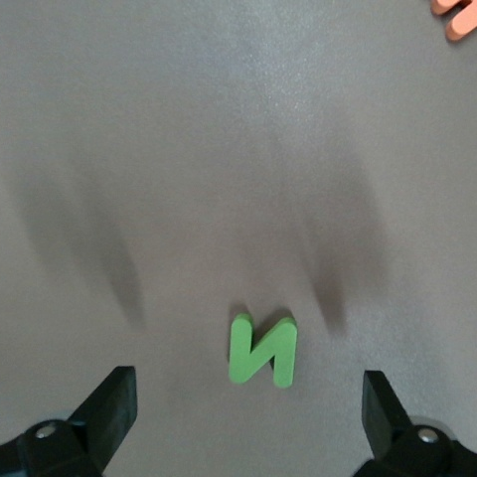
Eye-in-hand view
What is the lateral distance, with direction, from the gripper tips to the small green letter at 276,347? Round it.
right by 1 centimeter
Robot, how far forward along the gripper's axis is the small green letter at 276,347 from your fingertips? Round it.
1 centimeter
